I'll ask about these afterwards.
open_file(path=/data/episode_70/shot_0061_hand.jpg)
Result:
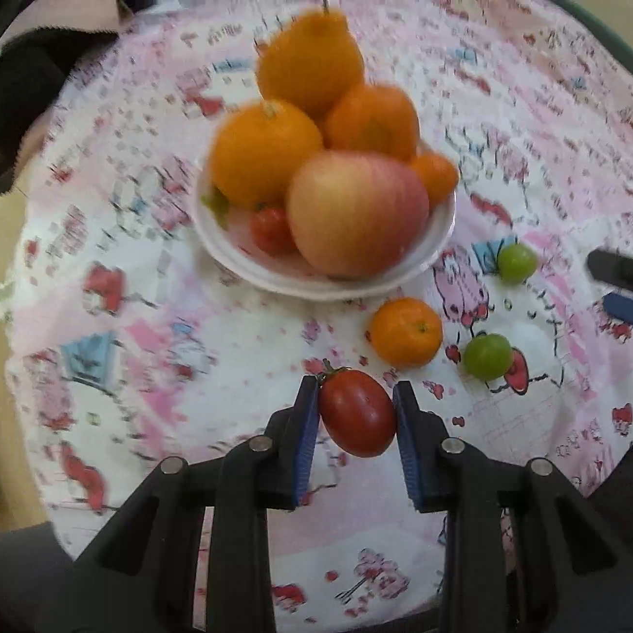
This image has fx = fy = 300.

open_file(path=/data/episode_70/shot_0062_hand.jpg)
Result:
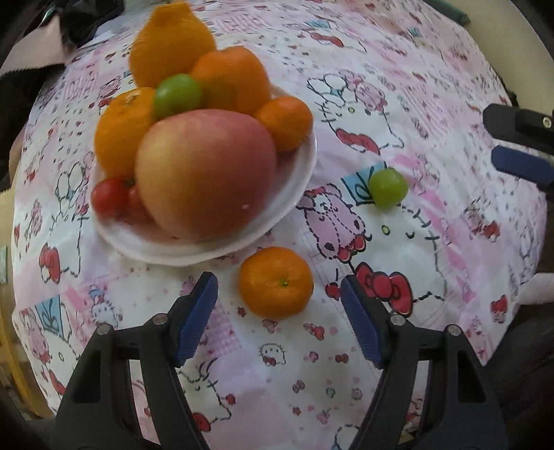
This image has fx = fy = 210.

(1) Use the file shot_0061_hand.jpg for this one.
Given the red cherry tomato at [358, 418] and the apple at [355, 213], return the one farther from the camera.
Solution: the apple
